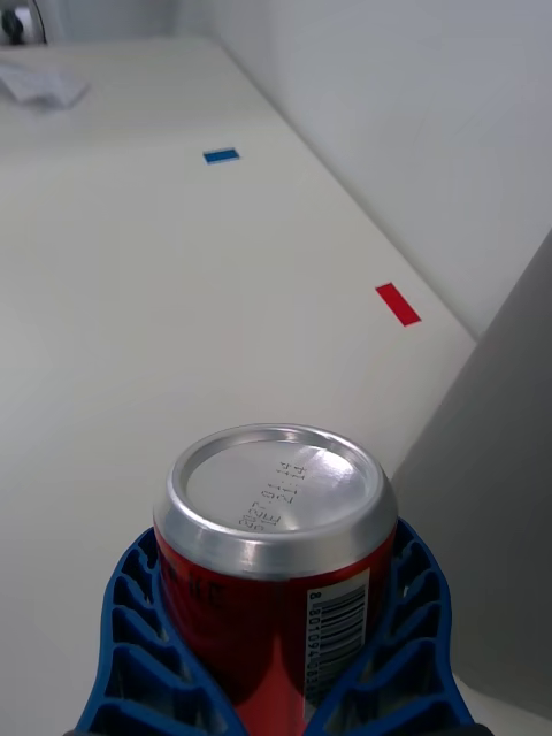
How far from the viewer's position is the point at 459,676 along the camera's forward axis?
236mm

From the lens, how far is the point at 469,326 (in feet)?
1.246

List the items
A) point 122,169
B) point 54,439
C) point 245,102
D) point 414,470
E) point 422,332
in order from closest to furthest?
point 414,470 < point 54,439 < point 422,332 < point 122,169 < point 245,102

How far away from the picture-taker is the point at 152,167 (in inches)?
17.74

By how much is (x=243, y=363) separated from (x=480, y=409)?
201 millimetres

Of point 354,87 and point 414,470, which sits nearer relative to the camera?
point 414,470

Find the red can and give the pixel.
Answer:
(277, 541)

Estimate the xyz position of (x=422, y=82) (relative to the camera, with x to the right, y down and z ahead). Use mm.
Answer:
(115, -222, 346)

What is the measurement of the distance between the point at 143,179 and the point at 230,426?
0.912 ft

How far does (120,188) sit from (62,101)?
0.561 feet

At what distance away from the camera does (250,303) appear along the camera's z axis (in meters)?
0.366

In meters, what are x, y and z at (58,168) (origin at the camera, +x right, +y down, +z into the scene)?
(-0.210, -0.195, 0.434)

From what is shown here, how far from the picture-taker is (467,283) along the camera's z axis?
367 mm

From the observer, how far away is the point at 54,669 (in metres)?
0.220

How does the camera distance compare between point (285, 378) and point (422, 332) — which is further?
point (422, 332)

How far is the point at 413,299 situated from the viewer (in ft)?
1.276

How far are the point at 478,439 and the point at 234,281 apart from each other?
0.262 metres

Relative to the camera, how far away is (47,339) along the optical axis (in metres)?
0.326
